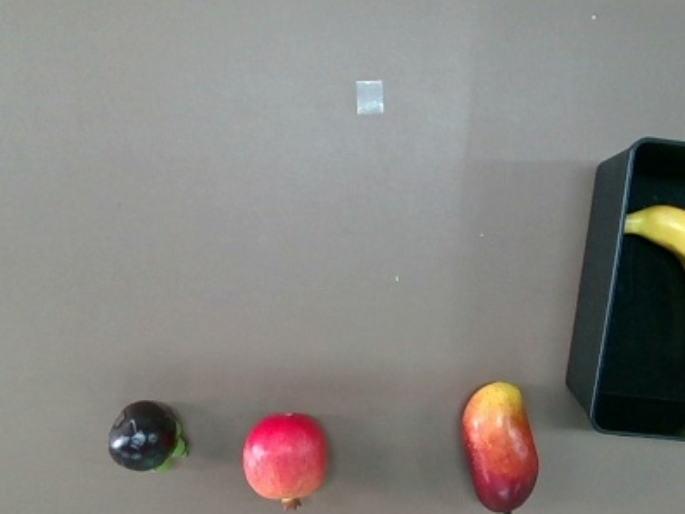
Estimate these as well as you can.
What distance is the surface at (311, 180) from the camera at?
[A] 62.3 centimetres
[B] 36.7 centimetres
[C] 180.1 centimetres
[D] 105.9 centimetres
Answer: [A]
What distance is the box at (599, 287) from the camera at?
[A] 55.7 centimetres
[B] 37.2 centimetres
[C] 24.8 centimetres
Answer: [A]
What distance is the loose fruits at (285, 457) from the camera at?
[A] 57.6 centimetres
[B] 38.9 centimetres
[C] 85.1 centimetres
[D] 26.3 centimetres
Answer: [A]
